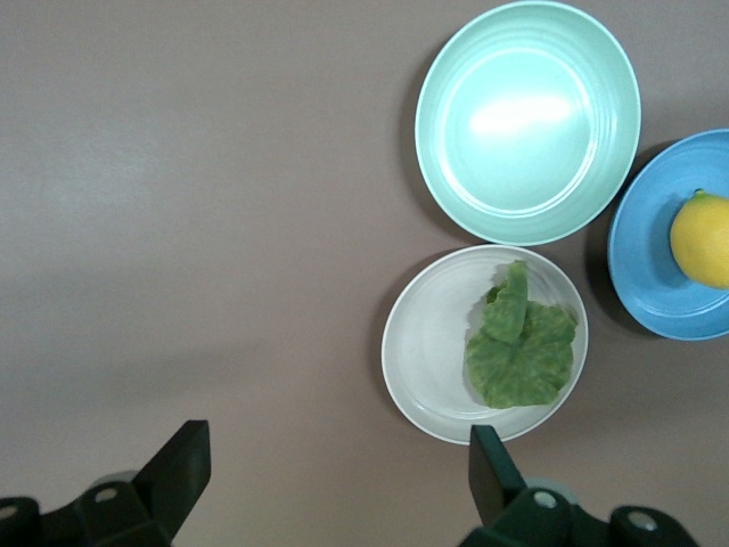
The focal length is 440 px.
please estimate depth for the crinkled green lettuce located at (519, 352)
A. 76 centimetres
B. 43 centimetres
Answer: B
Which side would I find the crinkled green lettuce located at (519, 352) on relative to my fingers, left or right?
A. right
B. left
Answer: A
